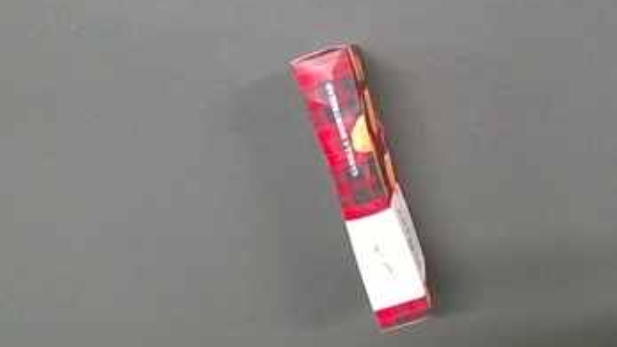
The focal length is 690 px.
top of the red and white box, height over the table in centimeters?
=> 11.1 centimetres
